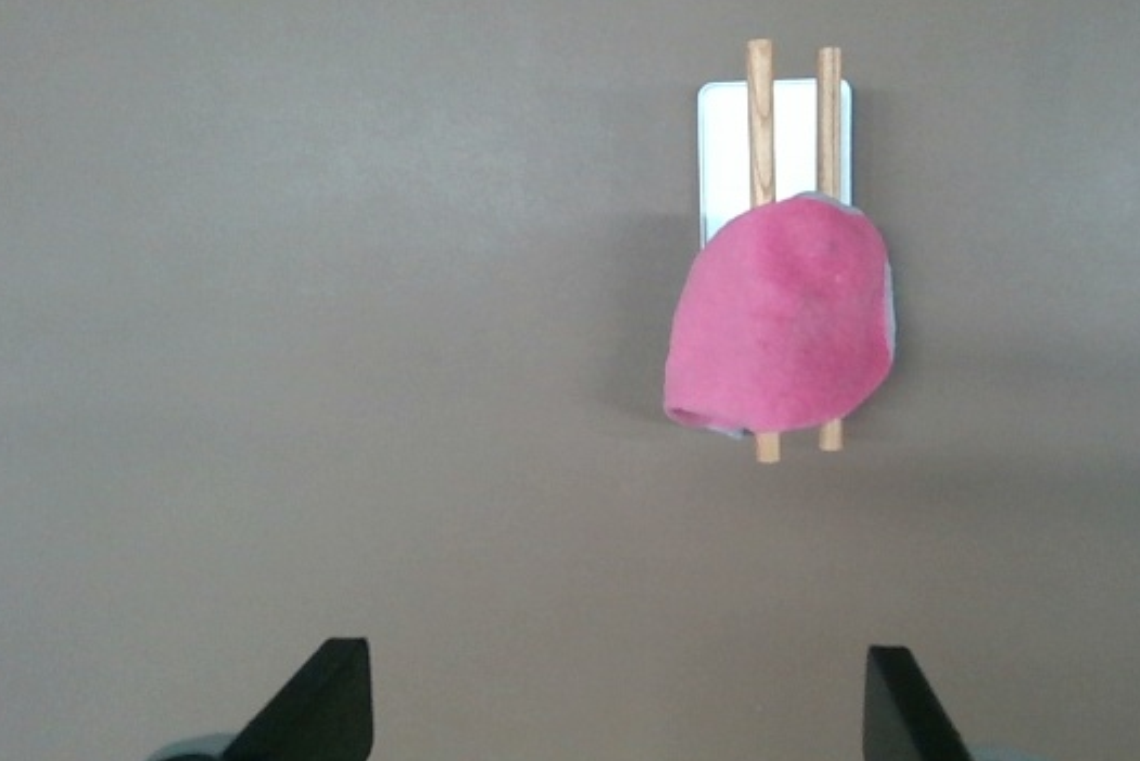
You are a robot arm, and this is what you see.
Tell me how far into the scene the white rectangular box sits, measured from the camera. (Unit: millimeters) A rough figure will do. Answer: 577 mm
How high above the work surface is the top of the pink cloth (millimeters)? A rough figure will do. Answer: 133 mm
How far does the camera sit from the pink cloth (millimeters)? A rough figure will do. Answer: 489 mm
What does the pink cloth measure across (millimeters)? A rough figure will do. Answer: 138 mm
